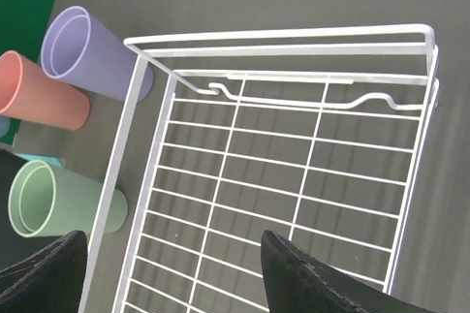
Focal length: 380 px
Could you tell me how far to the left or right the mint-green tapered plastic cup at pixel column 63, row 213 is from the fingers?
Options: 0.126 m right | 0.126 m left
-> 0.126 m left
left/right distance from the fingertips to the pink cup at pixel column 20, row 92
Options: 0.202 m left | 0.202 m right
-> 0.202 m left
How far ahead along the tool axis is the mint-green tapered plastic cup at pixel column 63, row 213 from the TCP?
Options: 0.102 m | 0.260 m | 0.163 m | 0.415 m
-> 0.163 m
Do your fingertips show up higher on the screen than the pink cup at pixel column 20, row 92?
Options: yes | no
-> no
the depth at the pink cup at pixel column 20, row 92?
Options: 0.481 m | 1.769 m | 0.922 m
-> 0.481 m
